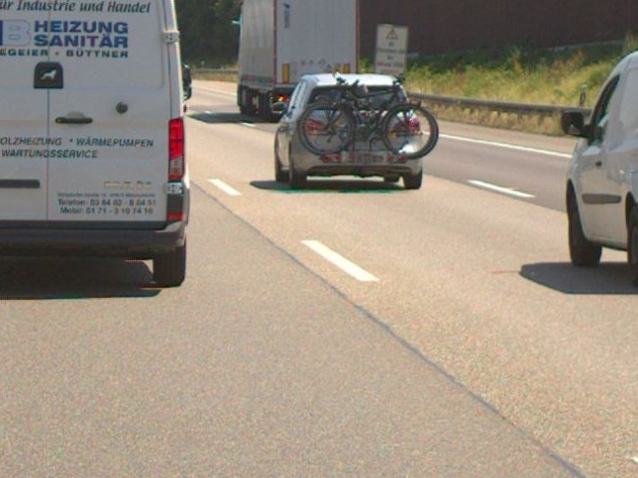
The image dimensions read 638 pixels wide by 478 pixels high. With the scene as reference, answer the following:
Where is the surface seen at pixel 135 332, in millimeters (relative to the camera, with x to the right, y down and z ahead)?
(-1083, 549, 20043)

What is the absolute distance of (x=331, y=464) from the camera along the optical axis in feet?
44.0

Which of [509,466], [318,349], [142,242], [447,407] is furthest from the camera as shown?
[142,242]

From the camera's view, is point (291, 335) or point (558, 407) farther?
point (291, 335)

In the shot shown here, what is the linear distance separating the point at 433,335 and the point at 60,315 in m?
2.50

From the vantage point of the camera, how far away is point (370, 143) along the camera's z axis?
4401cm

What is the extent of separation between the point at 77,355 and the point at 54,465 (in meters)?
5.23

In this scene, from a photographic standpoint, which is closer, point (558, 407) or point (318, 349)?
point (558, 407)

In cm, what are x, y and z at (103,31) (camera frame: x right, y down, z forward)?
(-141, -135, 2217)

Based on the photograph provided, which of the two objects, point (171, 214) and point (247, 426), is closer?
point (247, 426)

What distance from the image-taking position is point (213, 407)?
50.9 feet

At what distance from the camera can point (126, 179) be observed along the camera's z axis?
2222cm

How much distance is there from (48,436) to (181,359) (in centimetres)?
381

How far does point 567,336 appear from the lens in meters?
20.0

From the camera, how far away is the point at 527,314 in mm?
21948

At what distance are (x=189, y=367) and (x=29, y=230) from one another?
4.83 metres

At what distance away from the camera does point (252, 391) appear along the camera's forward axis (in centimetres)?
1637

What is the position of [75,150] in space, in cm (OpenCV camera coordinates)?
(-159, -57, 2219)

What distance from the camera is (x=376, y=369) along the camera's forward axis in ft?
58.0

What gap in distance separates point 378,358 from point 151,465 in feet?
17.6

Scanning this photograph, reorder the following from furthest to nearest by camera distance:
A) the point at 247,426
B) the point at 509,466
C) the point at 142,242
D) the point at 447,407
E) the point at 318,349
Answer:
the point at 142,242
the point at 318,349
the point at 447,407
the point at 247,426
the point at 509,466

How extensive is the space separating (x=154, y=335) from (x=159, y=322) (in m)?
1.30

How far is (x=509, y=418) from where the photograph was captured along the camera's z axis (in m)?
15.3
